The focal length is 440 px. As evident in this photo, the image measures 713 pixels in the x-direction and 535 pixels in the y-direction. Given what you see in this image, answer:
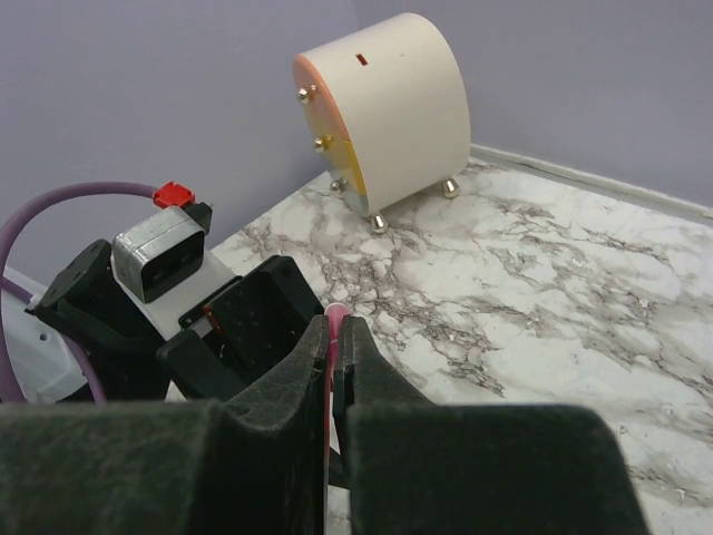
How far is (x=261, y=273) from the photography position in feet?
0.88

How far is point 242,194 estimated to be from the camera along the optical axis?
0.82 m

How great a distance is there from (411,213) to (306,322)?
1.483 ft

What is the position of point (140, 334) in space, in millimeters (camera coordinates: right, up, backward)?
(-147, -44, -294)

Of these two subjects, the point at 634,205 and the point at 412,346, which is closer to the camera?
the point at 412,346

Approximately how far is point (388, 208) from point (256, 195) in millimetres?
277

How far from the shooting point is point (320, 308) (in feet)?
0.92

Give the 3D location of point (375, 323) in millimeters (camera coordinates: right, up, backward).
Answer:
(22, -68, -549)

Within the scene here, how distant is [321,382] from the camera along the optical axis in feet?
0.30

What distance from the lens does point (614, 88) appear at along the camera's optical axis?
540mm

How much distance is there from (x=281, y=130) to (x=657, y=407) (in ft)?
2.32

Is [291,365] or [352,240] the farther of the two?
[352,240]

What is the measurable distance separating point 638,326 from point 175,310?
440mm

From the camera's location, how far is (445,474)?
0.104 feet

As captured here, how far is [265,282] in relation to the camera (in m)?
0.27

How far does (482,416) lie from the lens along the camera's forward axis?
0.04m

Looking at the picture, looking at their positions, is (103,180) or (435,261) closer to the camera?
(435,261)
